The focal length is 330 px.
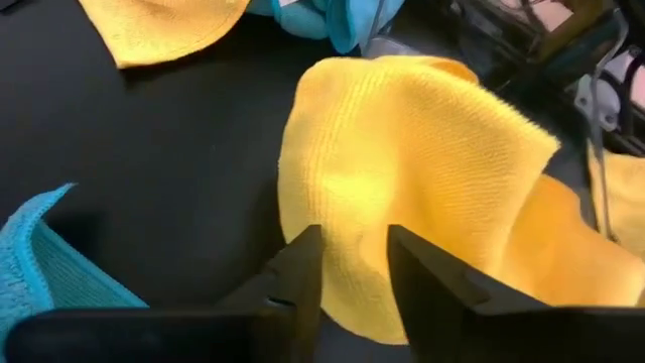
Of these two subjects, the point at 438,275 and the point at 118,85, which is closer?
the point at 438,275

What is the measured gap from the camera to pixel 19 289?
5.20 inches

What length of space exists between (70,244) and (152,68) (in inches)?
4.91

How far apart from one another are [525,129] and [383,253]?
0.07 meters

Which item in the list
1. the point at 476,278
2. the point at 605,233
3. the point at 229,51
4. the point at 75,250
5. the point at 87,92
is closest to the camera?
the point at 476,278

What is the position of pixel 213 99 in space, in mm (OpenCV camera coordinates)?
(-79, -60, 231)

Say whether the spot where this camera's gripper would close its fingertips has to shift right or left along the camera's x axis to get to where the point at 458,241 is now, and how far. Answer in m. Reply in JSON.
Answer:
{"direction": "right", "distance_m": 0.042}

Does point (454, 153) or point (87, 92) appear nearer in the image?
point (454, 153)

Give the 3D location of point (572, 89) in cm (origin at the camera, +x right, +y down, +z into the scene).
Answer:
(25.1, -9.5, 32.6)

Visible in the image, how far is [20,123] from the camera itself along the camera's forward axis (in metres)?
0.19

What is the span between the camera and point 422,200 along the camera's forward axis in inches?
5.11

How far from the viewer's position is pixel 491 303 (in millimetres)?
60

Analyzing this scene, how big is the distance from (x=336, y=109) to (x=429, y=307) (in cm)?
6.7

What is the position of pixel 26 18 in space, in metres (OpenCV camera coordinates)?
(-0.192, -0.106, 0.208)

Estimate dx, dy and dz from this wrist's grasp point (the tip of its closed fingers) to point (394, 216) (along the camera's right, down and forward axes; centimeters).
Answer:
(1.6, -0.6, 1.3)

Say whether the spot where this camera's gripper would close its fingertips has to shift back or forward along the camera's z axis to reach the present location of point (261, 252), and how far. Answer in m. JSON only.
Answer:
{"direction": "forward", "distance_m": 0.097}

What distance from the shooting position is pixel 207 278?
19.1 centimetres

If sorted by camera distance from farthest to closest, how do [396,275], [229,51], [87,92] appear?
1. [229,51]
2. [87,92]
3. [396,275]

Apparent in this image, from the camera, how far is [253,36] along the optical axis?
26.0cm

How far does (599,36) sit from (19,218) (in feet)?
1.34

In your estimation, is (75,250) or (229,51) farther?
(229,51)

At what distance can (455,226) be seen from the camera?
12.8 centimetres

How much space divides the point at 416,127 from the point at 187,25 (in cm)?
18.4

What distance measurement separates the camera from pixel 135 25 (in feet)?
0.71

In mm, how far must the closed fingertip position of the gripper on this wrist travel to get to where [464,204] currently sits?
47

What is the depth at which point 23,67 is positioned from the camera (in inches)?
7.79

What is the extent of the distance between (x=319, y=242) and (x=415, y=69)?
6.9cm
